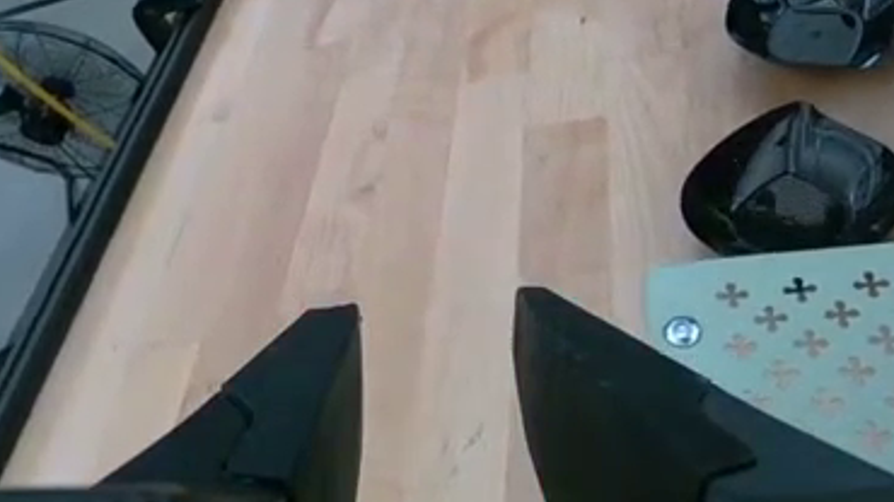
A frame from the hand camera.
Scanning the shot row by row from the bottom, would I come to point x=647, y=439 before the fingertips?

yes

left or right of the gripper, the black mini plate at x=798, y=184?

right

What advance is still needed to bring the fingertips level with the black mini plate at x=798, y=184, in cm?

22.7

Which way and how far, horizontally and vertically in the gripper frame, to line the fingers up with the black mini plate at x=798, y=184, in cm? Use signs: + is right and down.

[18.5, 6.4]

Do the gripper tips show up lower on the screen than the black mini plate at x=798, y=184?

yes

